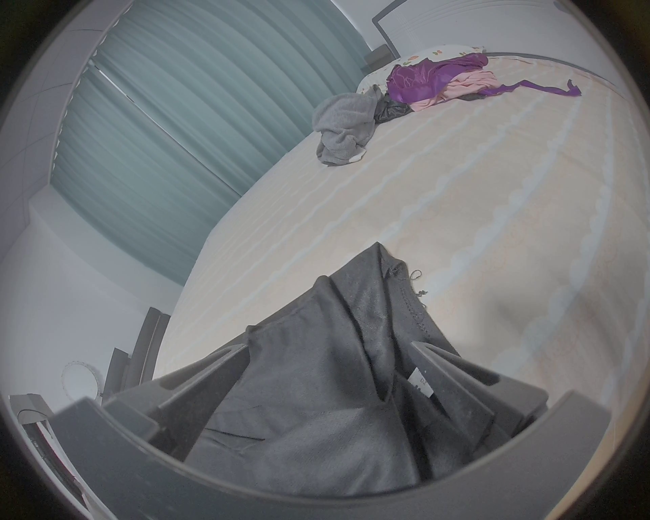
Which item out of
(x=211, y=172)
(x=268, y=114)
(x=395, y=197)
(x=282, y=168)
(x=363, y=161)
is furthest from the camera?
(x=211, y=172)

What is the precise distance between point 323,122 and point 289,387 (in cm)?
47.1

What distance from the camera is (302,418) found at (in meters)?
0.107

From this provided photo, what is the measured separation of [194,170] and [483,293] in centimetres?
184.0

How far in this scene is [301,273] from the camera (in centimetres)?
22.9

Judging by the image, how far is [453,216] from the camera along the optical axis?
0.453 feet

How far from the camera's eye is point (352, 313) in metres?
0.142

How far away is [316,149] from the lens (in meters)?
0.589

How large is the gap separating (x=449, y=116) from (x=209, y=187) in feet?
5.720

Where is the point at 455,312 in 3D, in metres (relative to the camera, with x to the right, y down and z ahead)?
(0.091, 0.036, 0.102)

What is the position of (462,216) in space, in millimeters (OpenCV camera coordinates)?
(126, -40, 132)

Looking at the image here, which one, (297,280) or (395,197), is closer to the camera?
(395,197)

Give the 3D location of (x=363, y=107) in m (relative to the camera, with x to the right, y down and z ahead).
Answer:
(0.094, -0.369, 0.338)

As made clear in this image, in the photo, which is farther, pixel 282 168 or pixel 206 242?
pixel 206 242

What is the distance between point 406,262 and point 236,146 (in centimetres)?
156.2

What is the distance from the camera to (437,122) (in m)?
0.231

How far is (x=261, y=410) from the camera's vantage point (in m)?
0.132

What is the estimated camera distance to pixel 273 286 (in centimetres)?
25.4

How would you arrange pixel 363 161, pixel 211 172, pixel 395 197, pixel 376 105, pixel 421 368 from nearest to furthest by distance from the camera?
pixel 421 368, pixel 395 197, pixel 363 161, pixel 376 105, pixel 211 172

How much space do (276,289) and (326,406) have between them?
169mm

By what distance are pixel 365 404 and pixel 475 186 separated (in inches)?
8.38

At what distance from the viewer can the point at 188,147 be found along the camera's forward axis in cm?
103.7

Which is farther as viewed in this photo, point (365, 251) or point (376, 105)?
point (376, 105)
